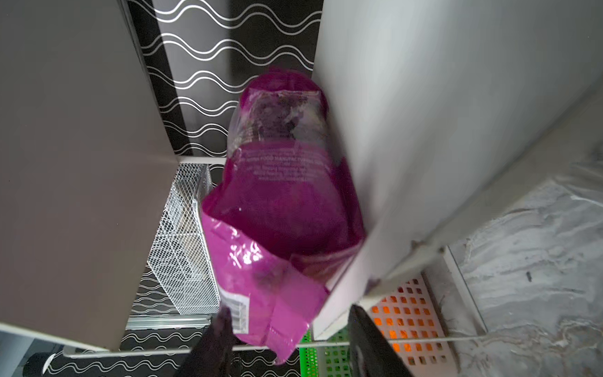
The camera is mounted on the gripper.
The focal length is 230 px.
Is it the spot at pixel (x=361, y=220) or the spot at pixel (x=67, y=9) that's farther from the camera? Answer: the spot at pixel (x=67, y=9)
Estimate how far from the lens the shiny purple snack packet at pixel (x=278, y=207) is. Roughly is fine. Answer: 96 millimeters
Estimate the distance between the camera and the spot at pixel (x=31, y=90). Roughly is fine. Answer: 113 millimeters
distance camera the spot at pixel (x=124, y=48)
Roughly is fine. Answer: 185 millimeters
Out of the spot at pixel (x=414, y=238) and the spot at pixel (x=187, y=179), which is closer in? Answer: the spot at pixel (x=414, y=238)
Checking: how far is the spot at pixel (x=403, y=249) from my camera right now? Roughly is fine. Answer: 72 millimeters
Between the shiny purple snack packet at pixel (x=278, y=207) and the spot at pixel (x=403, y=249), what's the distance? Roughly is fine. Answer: 48 millimeters
